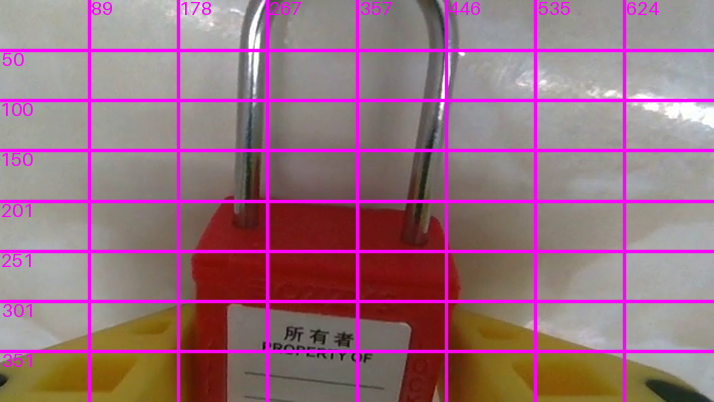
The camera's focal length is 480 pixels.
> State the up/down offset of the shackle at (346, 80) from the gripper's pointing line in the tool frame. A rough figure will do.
0.05 meters up.
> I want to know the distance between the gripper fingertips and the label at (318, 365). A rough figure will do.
Approximately 0.02 meters.
